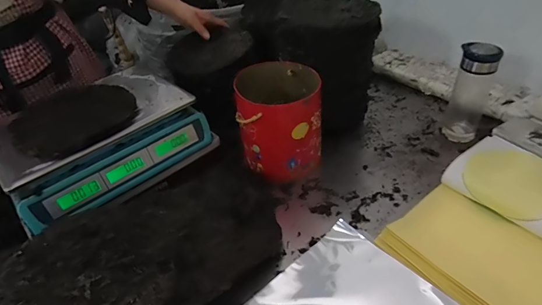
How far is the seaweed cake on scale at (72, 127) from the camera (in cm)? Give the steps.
Endpoints: (14, 146), (132, 93)
Actual size ≈ 23.0 cm
Size in pixels = √((132 - 14)² + (146 - 93)²) = 129 px
Focal length ≈ 350 px
Distance = focal length × actual size / size in pixels = 350 × 23.0 / 129 = 62.4 cm
